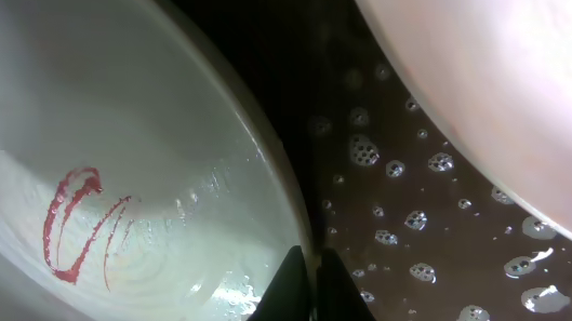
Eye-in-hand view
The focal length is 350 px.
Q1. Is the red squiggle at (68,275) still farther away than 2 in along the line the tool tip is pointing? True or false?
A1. False

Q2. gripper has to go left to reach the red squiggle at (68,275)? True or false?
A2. True

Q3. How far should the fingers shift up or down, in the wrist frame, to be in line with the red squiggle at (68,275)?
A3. Offset is 1.4 in down.

